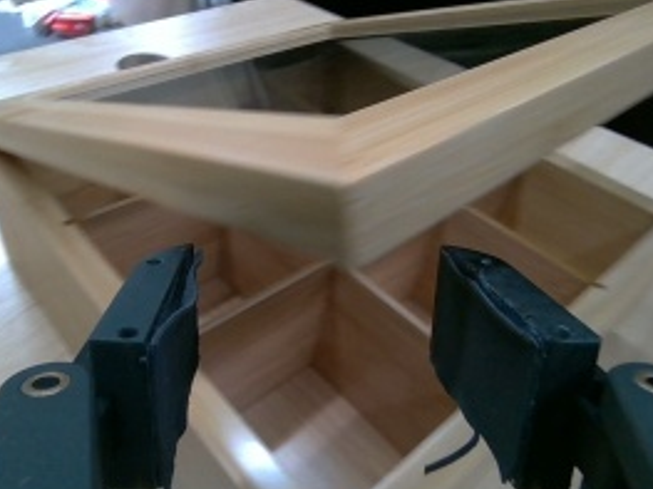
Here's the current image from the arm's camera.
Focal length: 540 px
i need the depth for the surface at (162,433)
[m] 0.072 m
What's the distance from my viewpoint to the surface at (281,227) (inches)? 3.3 in
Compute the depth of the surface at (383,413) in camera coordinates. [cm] 21.2 cm
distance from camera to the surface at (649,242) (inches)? 9.3 in
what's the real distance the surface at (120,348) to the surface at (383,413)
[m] 0.161 m
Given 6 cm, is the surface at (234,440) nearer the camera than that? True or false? false
